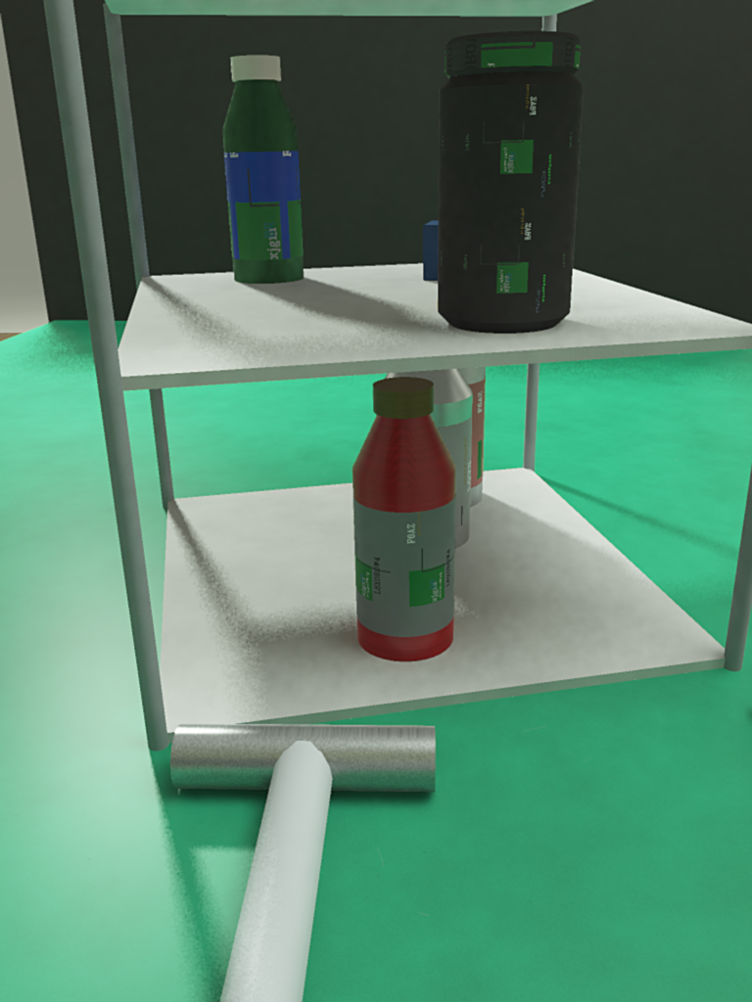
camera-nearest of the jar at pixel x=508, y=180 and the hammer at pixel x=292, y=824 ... The hammer
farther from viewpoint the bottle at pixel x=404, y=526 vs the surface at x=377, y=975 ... The bottle at pixel x=404, y=526
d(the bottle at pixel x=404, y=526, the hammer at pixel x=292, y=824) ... 6.2 inches
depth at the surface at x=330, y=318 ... 18.0 inches
